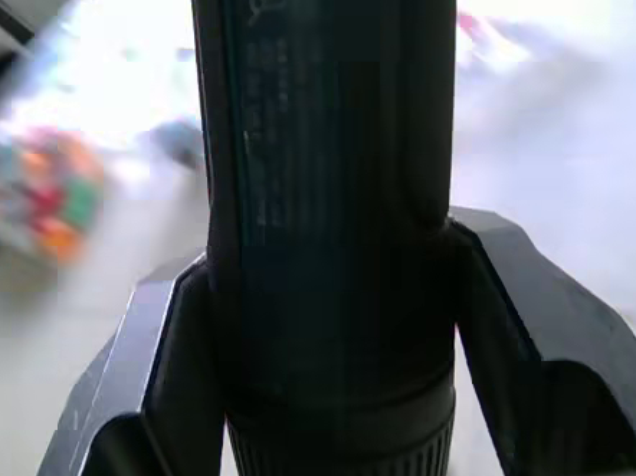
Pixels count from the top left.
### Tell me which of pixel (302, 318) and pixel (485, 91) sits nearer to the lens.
pixel (302, 318)

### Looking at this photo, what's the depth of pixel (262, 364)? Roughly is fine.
about 0.08 m

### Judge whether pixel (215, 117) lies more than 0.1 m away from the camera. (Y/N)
N

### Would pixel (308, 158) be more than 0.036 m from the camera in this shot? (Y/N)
Y

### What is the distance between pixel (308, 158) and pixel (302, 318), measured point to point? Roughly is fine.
about 0.02 m

